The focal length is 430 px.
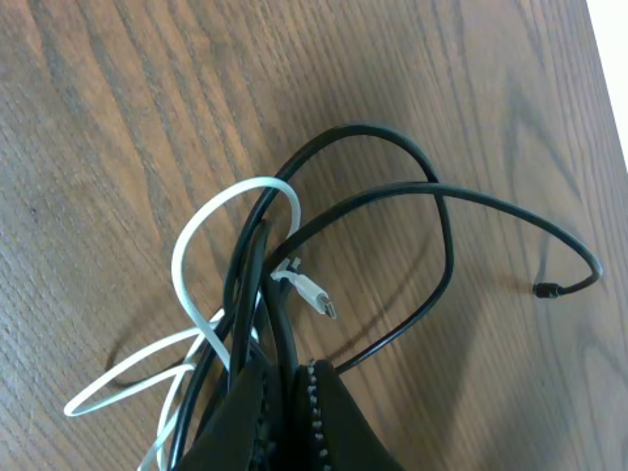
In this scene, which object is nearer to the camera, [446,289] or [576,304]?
[446,289]

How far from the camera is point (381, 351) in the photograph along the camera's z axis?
10.23 inches

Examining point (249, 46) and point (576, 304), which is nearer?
point (249, 46)

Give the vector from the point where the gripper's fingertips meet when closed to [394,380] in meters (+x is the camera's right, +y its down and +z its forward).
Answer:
(0.056, 0.056, 0.172)

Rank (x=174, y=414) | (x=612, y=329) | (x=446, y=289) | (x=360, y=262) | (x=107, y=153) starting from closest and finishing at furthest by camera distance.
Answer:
1. (x=107, y=153)
2. (x=174, y=414)
3. (x=360, y=262)
4. (x=446, y=289)
5. (x=612, y=329)

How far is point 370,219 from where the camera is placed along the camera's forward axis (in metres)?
0.25

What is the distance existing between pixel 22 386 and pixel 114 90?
0.435 ft

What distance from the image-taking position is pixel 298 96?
0.722ft

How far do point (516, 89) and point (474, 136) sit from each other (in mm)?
50

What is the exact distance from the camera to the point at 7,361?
0.17 metres

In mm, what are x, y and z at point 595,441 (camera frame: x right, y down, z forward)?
(244, 179, 379)

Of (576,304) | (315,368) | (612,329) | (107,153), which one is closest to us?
(315,368)

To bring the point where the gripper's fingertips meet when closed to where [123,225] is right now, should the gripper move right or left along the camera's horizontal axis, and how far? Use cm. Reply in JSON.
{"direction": "left", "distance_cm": 7.9}

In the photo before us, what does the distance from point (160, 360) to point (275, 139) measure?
0.12 m

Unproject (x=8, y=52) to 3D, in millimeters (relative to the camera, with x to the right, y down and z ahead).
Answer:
(-121, -72, 160)

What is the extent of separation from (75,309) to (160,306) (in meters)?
0.04

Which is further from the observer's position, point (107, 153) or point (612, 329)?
point (612, 329)

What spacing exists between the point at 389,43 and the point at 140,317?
0.20m

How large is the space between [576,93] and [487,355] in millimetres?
204

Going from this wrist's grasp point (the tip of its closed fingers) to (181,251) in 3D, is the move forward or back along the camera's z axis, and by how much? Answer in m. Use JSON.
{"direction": "forward", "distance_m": 0.101}

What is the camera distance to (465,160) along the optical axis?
0.28 m

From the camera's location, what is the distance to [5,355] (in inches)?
6.61

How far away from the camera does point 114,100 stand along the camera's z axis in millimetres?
179

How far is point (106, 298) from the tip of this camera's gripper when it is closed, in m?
0.12

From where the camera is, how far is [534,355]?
32.9 centimetres

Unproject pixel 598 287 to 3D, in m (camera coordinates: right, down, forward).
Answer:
(0.233, 0.042, 0.360)

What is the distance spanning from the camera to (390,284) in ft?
0.85
